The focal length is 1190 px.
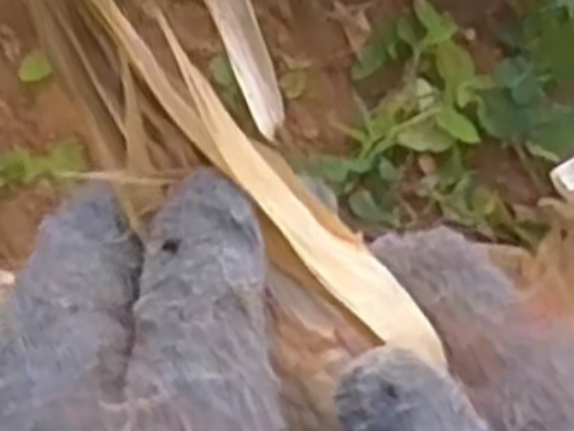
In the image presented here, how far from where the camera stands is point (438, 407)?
0.896 ft

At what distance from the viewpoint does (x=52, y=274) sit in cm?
27.1

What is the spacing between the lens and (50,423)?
246mm

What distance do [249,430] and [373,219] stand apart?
545 millimetres

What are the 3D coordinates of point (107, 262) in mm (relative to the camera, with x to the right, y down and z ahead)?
(-42, 11, 277)

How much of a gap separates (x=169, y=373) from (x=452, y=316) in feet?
0.292

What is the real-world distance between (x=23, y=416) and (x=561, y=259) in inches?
21.11

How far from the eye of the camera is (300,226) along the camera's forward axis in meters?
0.283

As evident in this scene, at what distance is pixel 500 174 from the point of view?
807mm

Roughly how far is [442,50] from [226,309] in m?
0.608

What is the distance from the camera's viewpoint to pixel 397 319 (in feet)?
0.951

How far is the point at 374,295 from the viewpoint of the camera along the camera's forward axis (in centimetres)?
28.9

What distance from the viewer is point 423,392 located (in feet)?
0.885

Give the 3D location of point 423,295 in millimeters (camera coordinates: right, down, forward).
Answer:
(36, 21, 312)

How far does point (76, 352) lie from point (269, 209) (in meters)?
0.056

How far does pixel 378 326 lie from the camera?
0.286 m

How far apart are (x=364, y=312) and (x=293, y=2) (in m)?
0.595

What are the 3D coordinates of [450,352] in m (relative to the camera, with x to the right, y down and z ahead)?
(0.042, 0.035, 0.304)
